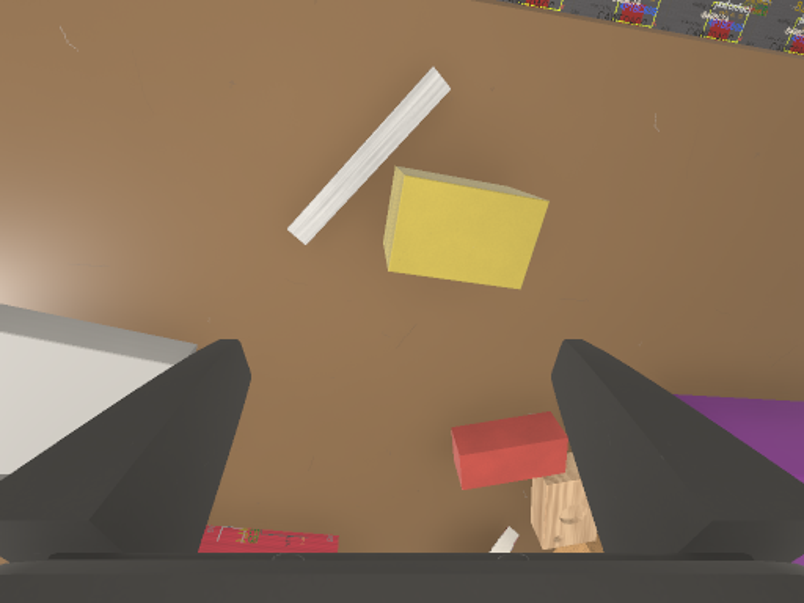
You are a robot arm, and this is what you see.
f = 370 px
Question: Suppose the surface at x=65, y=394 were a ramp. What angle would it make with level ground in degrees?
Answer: 0°

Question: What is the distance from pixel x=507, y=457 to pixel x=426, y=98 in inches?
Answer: 8in

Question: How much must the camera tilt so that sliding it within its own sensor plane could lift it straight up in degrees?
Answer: 65°

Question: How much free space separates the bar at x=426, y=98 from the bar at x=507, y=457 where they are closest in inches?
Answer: 6in

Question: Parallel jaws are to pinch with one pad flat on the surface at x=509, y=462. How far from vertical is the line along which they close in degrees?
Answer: 0°

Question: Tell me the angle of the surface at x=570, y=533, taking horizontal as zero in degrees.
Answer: 1°

